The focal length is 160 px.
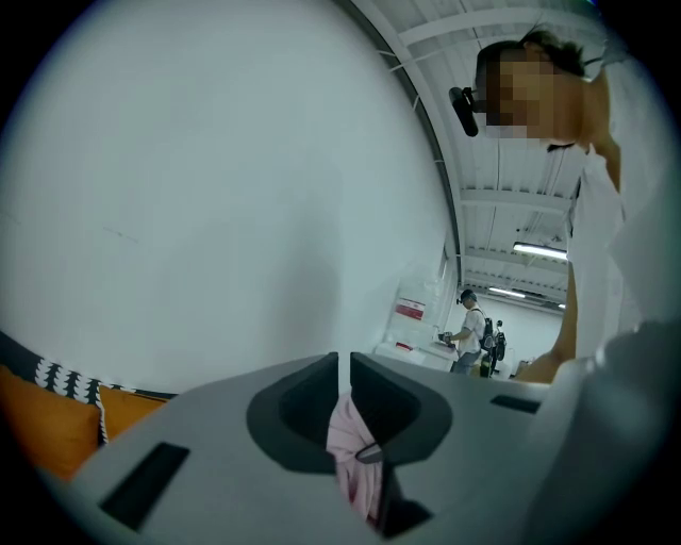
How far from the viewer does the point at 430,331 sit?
919 millimetres

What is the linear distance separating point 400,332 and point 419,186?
3.771ft

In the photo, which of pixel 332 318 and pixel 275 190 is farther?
pixel 332 318

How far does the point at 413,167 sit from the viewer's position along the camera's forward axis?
1.04 m

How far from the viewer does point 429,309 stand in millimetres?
925

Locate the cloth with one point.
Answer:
(351, 458)

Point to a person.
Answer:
(468, 330)

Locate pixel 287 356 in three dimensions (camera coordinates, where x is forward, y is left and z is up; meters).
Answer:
(0.533, 0.198, -0.307)

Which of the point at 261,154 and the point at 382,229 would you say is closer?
the point at 261,154

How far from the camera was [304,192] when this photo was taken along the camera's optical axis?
48.7 centimetres

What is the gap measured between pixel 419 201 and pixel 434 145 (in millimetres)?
858

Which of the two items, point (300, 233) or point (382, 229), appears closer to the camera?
point (300, 233)

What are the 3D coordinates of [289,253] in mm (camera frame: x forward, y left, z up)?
(491, 164, 58)

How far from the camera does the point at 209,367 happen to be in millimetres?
344

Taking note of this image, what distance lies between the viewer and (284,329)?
0.51 m

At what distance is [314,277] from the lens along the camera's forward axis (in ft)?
1.88

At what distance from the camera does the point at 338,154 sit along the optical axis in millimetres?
550

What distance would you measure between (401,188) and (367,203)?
1.346 ft

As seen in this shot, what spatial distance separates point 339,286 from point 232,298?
1.341ft
